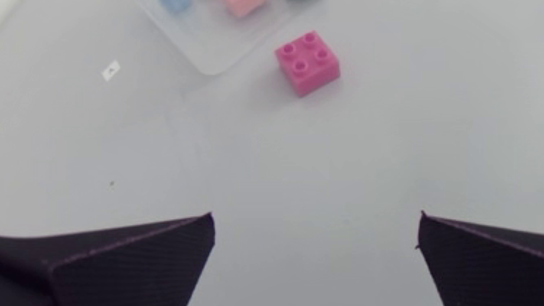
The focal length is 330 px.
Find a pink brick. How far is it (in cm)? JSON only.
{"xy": [306, 62], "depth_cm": 20.0}
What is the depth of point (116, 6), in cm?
28.5
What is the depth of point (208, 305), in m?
0.172
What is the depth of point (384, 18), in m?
0.235
